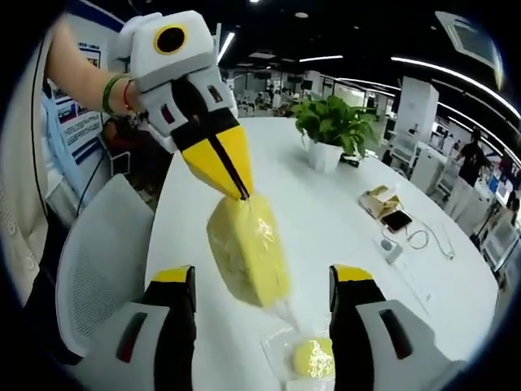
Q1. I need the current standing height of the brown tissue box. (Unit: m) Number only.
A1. 0.061

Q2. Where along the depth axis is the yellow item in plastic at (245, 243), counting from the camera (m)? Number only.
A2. 0.109

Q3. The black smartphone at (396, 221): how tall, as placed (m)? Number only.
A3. 0.018

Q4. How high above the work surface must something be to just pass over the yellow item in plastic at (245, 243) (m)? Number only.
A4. 0.248

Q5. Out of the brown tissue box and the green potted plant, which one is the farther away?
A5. green potted plant

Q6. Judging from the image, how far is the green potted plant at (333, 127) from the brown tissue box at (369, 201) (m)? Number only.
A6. 0.296

